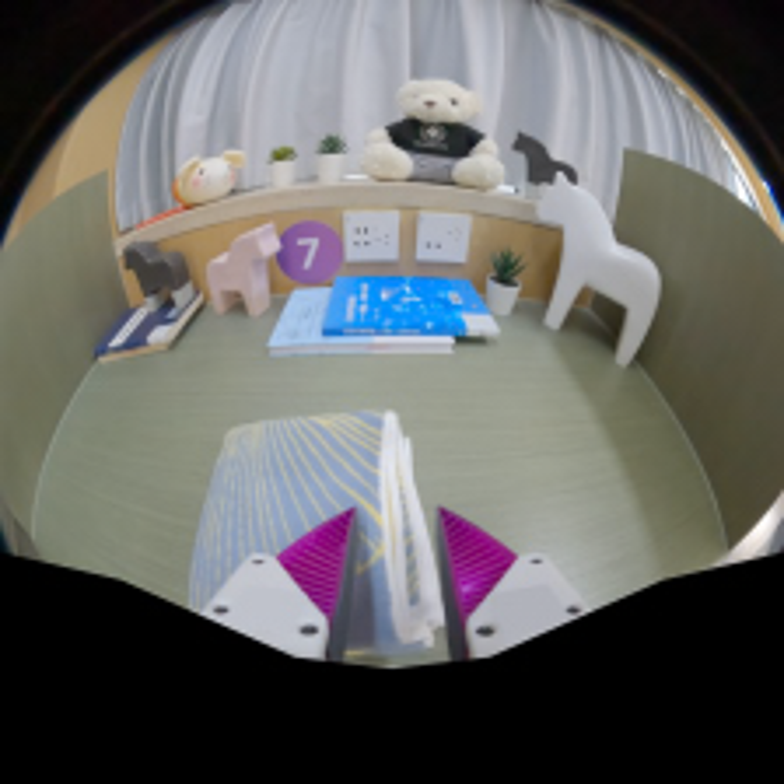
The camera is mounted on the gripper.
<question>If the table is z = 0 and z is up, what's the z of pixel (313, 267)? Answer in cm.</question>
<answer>5.2cm.</answer>
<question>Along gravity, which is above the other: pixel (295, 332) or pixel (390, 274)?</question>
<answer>Pixel (390, 274).</answer>
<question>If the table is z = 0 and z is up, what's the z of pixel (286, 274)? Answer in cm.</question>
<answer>4.3cm.</answer>
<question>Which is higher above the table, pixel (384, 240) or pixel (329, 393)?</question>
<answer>Pixel (384, 240).</answer>
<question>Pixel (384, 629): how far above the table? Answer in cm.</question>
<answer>1.8cm.</answer>
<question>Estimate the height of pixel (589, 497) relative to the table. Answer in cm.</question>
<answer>0.0cm.</answer>
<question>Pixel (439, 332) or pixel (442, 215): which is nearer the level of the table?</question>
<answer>Pixel (439, 332).</answer>
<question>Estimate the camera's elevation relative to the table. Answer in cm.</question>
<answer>24.0cm.</answer>
